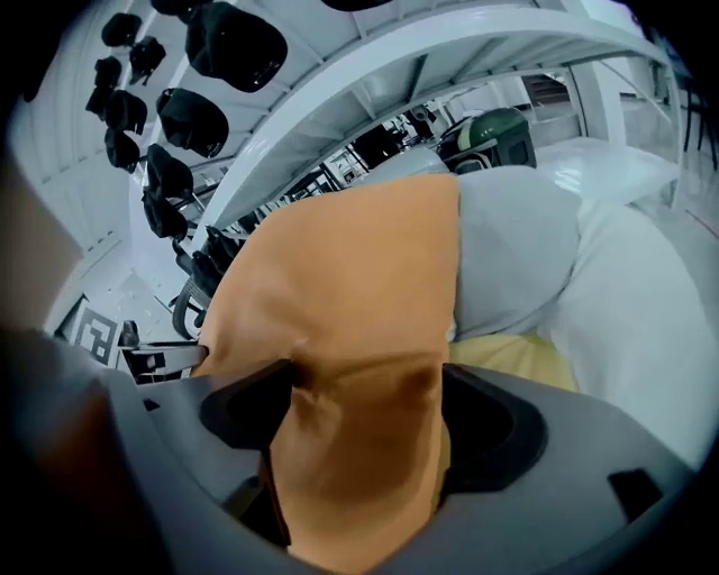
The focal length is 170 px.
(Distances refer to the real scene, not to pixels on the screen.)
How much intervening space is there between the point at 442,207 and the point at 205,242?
71.5 centimetres

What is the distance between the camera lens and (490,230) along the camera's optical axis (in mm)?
191

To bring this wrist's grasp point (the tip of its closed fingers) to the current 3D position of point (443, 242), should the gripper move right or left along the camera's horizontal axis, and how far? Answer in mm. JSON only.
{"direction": "right", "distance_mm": 87}

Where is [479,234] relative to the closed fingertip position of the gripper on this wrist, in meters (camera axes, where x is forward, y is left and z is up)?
(0.094, -0.168, 0.117)

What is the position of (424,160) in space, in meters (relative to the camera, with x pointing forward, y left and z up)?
(0.424, -0.186, 0.359)

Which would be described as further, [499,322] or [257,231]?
[257,231]

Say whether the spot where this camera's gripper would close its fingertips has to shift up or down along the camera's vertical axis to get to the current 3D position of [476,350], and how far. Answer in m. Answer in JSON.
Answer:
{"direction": "down", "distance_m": 0.042}

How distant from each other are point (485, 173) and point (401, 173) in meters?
0.300

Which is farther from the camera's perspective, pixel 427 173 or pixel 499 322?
pixel 427 173

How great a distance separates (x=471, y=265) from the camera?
206mm

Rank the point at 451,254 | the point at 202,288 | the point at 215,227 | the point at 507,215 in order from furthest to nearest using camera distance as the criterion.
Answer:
the point at 202,288 → the point at 215,227 → the point at 507,215 → the point at 451,254

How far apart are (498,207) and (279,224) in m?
0.324

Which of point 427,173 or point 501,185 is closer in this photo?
point 501,185

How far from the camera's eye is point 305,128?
304 millimetres

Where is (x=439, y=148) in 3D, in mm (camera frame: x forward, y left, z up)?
(552, -320, 539)

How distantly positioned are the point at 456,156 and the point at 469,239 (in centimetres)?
49.9

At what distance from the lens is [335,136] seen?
56.8 cm

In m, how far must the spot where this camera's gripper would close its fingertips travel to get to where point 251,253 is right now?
0.224

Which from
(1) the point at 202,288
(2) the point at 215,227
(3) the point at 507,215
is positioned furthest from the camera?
(1) the point at 202,288

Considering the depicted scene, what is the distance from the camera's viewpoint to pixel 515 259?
17.1cm

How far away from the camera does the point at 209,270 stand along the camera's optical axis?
19.16 inches

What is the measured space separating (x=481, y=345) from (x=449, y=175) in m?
0.248

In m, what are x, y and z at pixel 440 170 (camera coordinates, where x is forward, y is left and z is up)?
(0.416, -0.232, 0.323)

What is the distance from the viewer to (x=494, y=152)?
0.361m

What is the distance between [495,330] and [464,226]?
0.502ft

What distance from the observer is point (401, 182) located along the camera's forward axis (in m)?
0.205

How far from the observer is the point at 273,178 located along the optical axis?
542 millimetres
